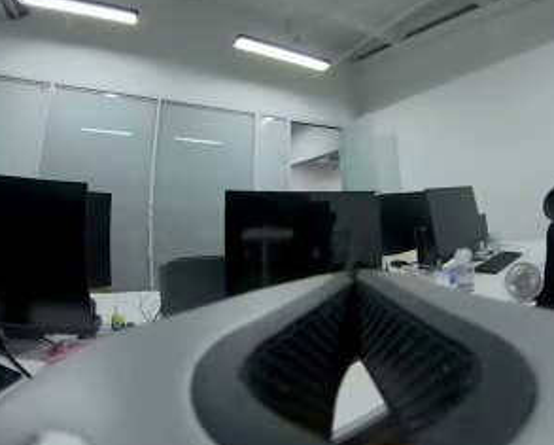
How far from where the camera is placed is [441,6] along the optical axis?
247.2 cm

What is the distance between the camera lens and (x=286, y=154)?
12.164ft

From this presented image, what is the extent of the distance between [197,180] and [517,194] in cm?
345.5

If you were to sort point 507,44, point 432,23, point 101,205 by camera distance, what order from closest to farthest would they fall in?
point 101,205 < point 507,44 < point 432,23

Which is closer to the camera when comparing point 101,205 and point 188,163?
point 101,205

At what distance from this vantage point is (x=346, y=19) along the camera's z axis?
110.25 inches

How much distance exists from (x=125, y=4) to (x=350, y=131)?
337.0cm

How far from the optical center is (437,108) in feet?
9.553

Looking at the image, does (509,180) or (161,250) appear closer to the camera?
(509,180)

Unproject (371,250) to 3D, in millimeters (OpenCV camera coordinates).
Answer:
(353, 119, 1071)

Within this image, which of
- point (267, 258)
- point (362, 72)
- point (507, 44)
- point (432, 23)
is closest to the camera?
point (267, 258)

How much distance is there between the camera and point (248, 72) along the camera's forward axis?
3.414m

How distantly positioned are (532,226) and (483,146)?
100.6 centimetres

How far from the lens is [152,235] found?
308.9 centimetres

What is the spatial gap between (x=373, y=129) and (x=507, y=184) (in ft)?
5.941

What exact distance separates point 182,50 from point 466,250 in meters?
3.533

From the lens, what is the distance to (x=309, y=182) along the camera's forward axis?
12.976 feet

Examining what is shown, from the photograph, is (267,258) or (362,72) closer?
(267,258)

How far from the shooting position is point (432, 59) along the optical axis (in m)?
2.871

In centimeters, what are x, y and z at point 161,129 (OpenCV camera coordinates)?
(-130.8, -95.8, 304.2)

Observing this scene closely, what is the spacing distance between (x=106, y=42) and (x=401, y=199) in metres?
3.426

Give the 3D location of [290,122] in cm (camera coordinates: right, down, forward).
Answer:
(15.0, -134.2, 371.0)

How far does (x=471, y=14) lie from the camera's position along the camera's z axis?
2160mm
